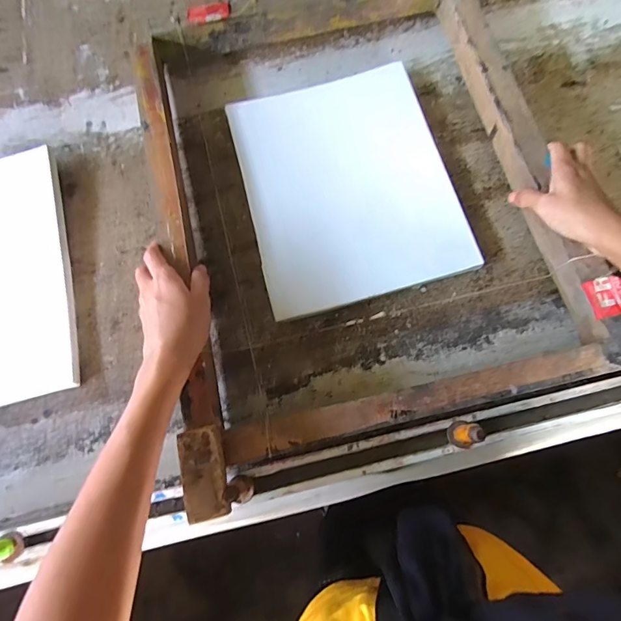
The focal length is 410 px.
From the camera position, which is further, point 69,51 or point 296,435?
point 69,51

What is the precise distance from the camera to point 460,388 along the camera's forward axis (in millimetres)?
351

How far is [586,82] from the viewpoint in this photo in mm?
501

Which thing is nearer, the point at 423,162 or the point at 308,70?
the point at 423,162

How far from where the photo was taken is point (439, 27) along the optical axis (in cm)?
52.5

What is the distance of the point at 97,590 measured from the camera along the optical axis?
0.234 m

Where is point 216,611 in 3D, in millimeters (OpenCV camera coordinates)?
(-239, 765, 1052)

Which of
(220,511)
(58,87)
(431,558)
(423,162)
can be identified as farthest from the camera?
(58,87)

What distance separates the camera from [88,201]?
46.9 centimetres

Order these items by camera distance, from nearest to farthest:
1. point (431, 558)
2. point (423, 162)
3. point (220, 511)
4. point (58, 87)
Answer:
1. point (220, 511)
2. point (431, 558)
3. point (423, 162)
4. point (58, 87)

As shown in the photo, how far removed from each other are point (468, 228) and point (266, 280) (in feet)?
0.704

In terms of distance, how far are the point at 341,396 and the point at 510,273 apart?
219mm

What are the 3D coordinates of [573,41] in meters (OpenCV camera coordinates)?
(0.332, -0.339, 0.523)

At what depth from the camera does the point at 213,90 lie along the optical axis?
20.22 inches

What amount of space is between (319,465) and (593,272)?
11.88 inches

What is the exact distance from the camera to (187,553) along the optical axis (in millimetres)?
1108

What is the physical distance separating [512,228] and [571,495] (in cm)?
98.7

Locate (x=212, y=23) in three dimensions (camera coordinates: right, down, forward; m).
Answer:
(-0.114, -0.335, 0.483)

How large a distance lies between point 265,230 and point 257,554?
1000 millimetres

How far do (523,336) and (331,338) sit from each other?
0.628 feet

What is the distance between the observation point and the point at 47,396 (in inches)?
16.00

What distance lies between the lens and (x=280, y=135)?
0.482 m

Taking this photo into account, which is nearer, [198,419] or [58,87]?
[198,419]
